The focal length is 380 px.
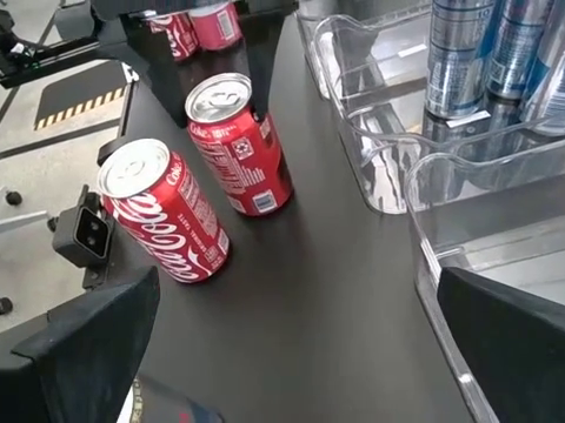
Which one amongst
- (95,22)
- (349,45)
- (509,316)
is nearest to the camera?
(509,316)

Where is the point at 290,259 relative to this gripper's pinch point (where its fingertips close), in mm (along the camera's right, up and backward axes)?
(1, -23, -231)

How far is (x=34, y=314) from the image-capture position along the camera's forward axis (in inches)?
55.94

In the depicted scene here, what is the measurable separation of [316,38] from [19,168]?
89.68 inches

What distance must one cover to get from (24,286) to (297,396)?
1656 millimetres

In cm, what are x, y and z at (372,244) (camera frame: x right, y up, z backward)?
(7.6, -2.9, -33.1)

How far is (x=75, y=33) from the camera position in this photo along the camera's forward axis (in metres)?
0.257

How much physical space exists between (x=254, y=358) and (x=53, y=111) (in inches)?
104.45

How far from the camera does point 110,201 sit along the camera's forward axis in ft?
0.856

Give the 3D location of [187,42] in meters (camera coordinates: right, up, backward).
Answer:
(-0.141, 0.250, -0.562)

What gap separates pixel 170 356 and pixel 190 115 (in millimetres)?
196

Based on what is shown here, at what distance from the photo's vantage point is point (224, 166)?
1.036 ft

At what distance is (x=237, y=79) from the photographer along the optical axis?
302mm

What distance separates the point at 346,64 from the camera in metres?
0.401

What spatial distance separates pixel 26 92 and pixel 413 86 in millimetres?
3041

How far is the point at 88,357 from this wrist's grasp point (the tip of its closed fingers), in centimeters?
5.8

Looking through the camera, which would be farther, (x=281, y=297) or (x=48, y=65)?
(x=48, y=65)

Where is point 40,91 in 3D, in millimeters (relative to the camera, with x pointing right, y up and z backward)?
(-1697, 846, -2591)

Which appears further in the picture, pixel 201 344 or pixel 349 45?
pixel 349 45

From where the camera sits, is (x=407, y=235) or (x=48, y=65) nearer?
(x=407, y=235)

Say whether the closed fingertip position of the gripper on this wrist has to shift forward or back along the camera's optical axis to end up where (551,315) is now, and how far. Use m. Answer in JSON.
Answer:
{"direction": "back", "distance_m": 0.032}

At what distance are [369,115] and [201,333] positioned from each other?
0.282 metres

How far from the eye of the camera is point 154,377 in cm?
30.1

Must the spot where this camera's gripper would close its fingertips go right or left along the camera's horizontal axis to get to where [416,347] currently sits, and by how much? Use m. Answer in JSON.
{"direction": "right", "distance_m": 0.090}

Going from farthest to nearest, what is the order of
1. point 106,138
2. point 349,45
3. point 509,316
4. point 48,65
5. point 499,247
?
point 106,138
point 48,65
point 349,45
point 499,247
point 509,316

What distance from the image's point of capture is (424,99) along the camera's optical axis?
15.89 inches

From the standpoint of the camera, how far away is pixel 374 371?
27.1 centimetres
